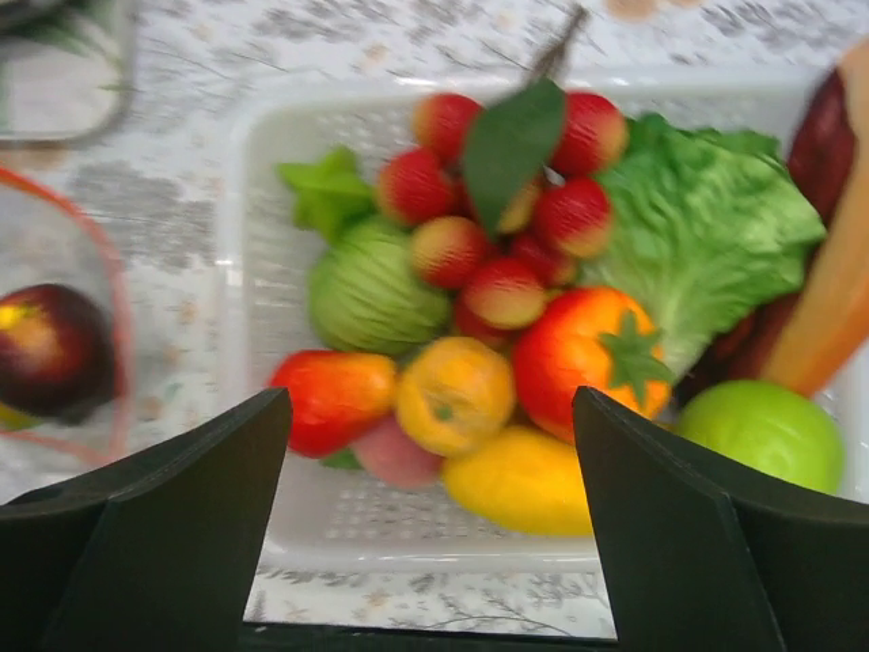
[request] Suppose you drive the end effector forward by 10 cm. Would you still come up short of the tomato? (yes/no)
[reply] No
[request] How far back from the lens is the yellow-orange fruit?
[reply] 25.6 cm
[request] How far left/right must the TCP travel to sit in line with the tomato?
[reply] Right by 7.2 cm
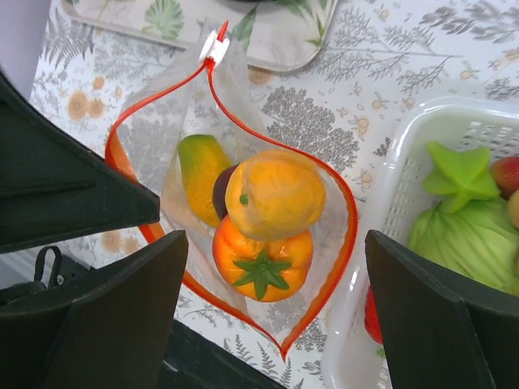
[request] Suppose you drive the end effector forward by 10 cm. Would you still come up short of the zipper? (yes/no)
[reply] No
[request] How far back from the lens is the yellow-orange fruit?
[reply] 19.5 cm
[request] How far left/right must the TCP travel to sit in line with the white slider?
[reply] Left by 2.8 cm
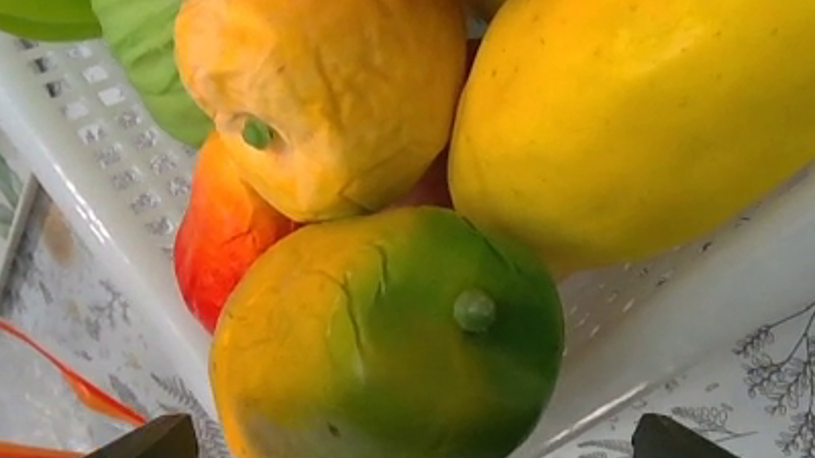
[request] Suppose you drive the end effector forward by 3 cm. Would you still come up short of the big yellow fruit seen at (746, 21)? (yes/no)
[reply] No
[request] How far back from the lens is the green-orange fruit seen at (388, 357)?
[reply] 12.3 cm
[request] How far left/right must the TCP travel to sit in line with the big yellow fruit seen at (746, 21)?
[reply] Right by 4.4 cm
